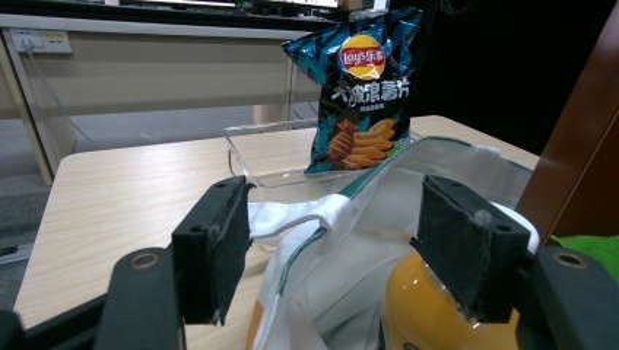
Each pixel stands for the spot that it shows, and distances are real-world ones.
> How far would I have to move to get from the spot at pixel x=165, y=168 to the spot at pixel x=589, y=156 in a straight line? Reply in plain English.
Roughly 46.0 centimetres.
> The spot at pixel x=589, y=156 is how far from the camera? Reply in plain English.
Looks like 15.7 centimetres.
> Less than 21 centimetres between the lens and the spot at pixel x=165, y=168? True or false?
False
> Tell me how far into the scene the spot at pixel x=492, y=188 sits, measured from the camera. Reply in plain English.
The camera is 27.6 centimetres from the spot at pixel x=492, y=188.
> So which is further, the spot at pixel x=361, y=180 or the spot at pixel x=202, y=314? Reply in plain English.
The spot at pixel x=361, y=180 is the farther one.
> The spot at pixel x=291, y=222 is how far from the camera? Reply in plain English.
Approximately 15.0 centimetres.
> Quick one: depth of the spot at pixel x=118, y=54? Reply in plain English.
Approximately 134.4 centimetres.
> What is the Euclidean distance between the spot at pixel x=291, y=222 and the spot at pixel x=492, y=188? Reply in plain English.
The distance is about 21.1 centimetres.
